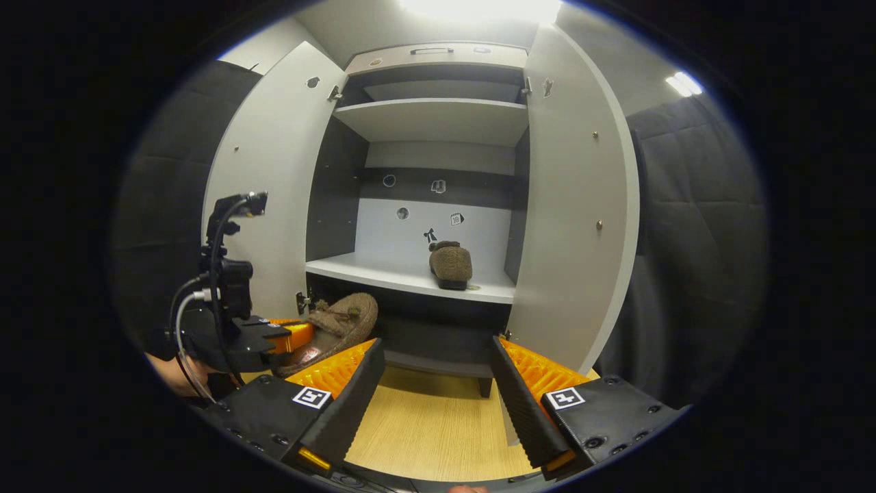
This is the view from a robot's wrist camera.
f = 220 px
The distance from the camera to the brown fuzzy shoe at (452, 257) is 398 millimeters.
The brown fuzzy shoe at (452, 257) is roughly 81 millimeters across.
